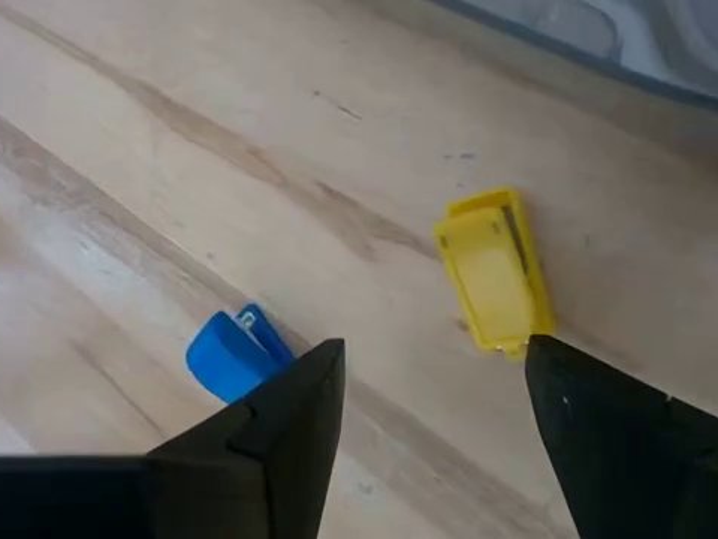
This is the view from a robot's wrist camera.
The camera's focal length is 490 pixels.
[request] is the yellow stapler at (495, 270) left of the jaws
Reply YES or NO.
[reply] NO.
